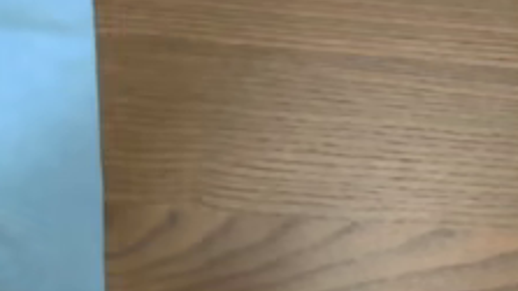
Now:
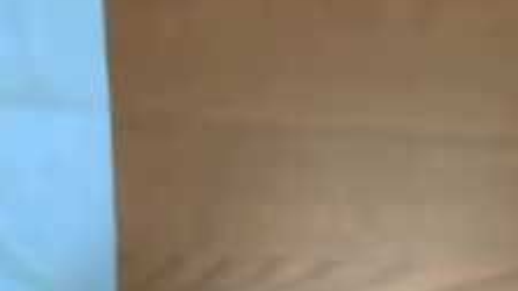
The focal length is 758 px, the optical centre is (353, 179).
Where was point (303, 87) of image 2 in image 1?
[328, 8]
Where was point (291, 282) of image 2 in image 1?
[309, 247]
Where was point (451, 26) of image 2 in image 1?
out of view
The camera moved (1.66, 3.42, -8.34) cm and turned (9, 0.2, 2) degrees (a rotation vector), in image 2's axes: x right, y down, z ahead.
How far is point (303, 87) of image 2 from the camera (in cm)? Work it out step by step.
In image 1: (328, 8)
Lens distortion: small
Without the rotation = (328, 8) rotated by (-9, -0.2, -2) degrees = (322, 131)
Parallax in y = 131 - 87 = 44 px
Pixels from centre = 131 - 179 = -48 px
Depth = (focal length * move down - pixels from centre * move ahead) / parallax = (758 * 3.42 - (-48) * (-8.34)) / 44 = (2592.36 - 400.32) / 44 = 2192.04 / 44 = 49.8 cm
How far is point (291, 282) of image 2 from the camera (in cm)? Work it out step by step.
In image 1: (309, 247)
Lens distortion: small
Without the rotation = (309, 247) rotated by (-9, -0.2, -2) degrees = (310, 371)
Parallax in y = 371 - 282 = 89 px
Pixels from centre = 371 - 179 = 192 px
Depth = (focal length * move down - pixels from centre * move ahead) / parallax = (758 * 3.42 - 192 * (-8.34)) / 89 = (2592.36 - (-1601.28)) / 89 = 4193.64 / 89 = 47.1 cm
